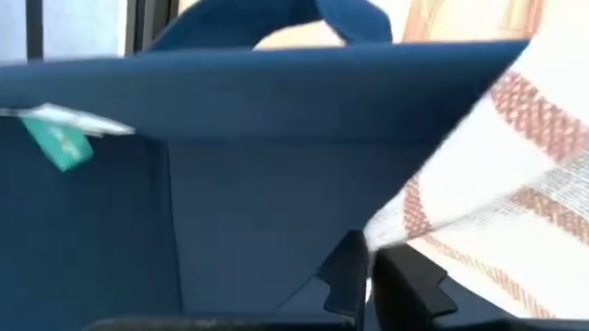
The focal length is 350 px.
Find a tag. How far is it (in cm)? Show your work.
Location: (63, 142)
Edges: (41, 147), (70, 127)
Span in pixels = sqrt((70 - 41)^2 + (147 - 127)^2) = 35 px
Physical span ≈ 1.4 cm
Distance = focal length * physical span / span in pixels = 350 * 1.4 / 35 = 14.0 cm
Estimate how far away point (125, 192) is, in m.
0.195
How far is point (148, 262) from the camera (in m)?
0.217
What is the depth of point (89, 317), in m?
0.185
